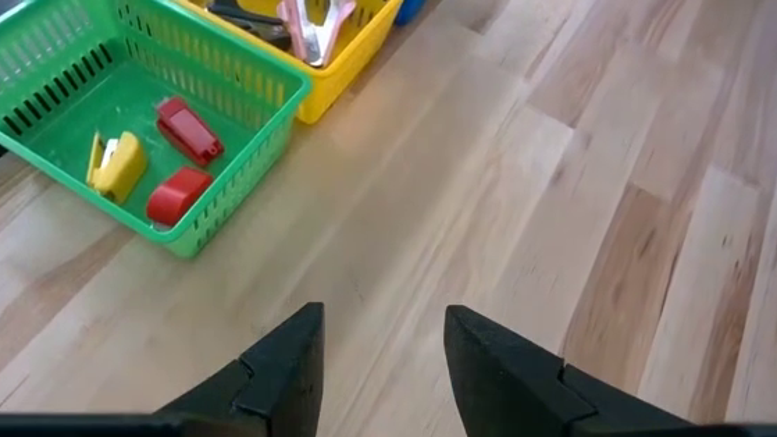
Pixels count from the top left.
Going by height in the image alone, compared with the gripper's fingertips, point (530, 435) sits lower.
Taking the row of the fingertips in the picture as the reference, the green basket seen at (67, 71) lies above it.
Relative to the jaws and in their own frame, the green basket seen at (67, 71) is 0.174 m to the left, 0.067 m up and 0.184 m forward.
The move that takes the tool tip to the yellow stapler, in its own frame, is 0.132 m to the left, 0.017 m up and 0.140 m forward.
